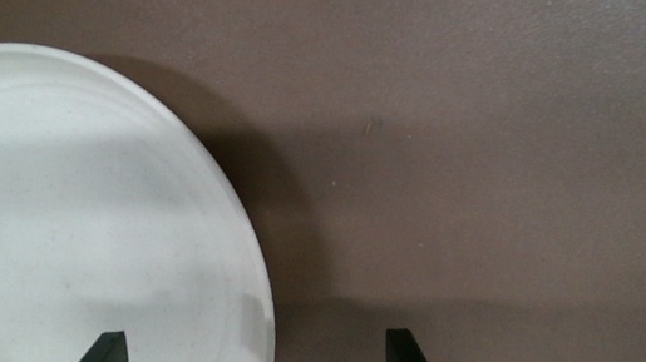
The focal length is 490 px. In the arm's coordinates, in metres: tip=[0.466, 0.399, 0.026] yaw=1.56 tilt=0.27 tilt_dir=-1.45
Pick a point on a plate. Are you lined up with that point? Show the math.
Plate: pixel (58, 212)
Going straight down, the gripper lands at: (261, 336)
Gap right in the picture ≈ -0.095 m
Gap up in the picture ≈ 0.035 m
Picture right, in the arm's axes = (cos(yaw), sin(yaw)) = (cos(1.56), sin(1.56)) = (0.011, 1.000)
Picture up, in the arm's axes = (-sin(yaw), cos(yaw)) = (-1.000, 0.011)
Move = gap right × picture right + gap up × picture up = -0.095 × (0.011, 1.000) + 0.035 × (-1.000, 0.011) = (-0.036, -0.095) m
New position = tip + move = (0.466, 0.399) + (-0.036, -0.095) = (0.430, 0.304) m
Distance to move = √((-0.036)² + (-0.095)²) = 0.102 m
Lined up (within 0.02 m)? 0.102 ≥ 0.02, so no
